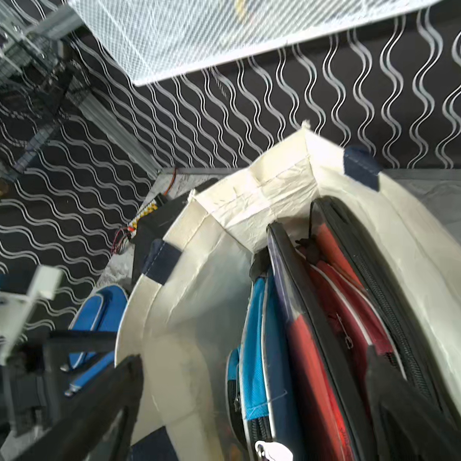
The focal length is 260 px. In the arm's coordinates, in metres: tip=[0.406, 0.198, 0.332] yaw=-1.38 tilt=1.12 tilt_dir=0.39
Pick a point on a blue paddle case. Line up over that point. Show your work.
Blue paddle case: pixel (256, 327)
Where the gripper would land: (328, 401)
Gap right in the picture ≈ -0.065 m
Gap up in the picture ≈ 0.060 m
Picture right, in the arm's axes = (cos(yaw), sin(yaw)) = (cos(-1.38), sin(-1.38)) = (0.190, -0.982)
Picture up, in the arm's axes = (-sin(yaw), cos(yaw)) = (0.982, 0.190)
Move = gap right · picture right + gap up · picture up = -0.065 · (0.190, -0.982) + 0.060 · (0.982, 0.190) = (0.047, 0.075) m
Target = tip + move = (0.406, 0.198) + (0.047, 0.075) = (0.453, 0.273) m
Distance to move = √(0.047² + 0.075²) = 0.089 m
Lined up before the move (within 0.02 m)? 0.089 ≥ 0.02, so no
